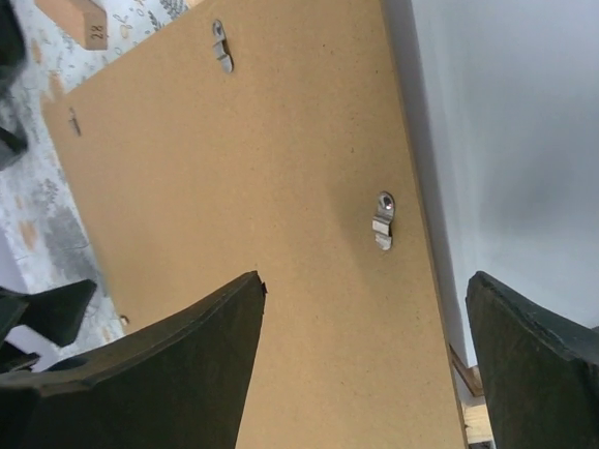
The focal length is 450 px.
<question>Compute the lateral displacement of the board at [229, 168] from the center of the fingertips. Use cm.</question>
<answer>Roughly 6.9 cm left.</answer>
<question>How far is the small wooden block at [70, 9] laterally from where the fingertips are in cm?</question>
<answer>Just about 19.4 cm left.</answer>
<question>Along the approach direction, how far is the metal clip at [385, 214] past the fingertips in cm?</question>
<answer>The metal clip at [385, 214]: 3.1 cm.</answer>
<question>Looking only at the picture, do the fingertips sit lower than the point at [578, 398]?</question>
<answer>No.</answer>
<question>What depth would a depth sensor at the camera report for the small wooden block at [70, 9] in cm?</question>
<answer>Maybe 29.1 cm.</answer>
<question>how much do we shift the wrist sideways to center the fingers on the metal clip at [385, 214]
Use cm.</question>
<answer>I'd say 0.8 cm right.</answer>
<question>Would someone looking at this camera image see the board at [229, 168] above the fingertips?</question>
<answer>Yes.</answer>
